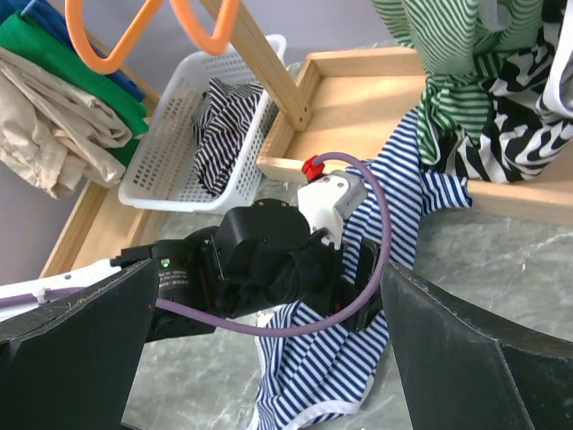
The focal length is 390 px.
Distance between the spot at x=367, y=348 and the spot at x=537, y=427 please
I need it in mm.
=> Looks like 420 millimeters.
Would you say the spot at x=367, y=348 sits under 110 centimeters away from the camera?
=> yes
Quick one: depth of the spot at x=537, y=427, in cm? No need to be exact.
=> Its depth is about 6 centimeters.
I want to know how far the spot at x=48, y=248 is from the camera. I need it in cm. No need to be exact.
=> It's 85 centimeters away.
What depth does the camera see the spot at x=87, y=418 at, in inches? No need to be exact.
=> 4 inches, roughly.
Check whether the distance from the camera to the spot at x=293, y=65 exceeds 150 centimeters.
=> no
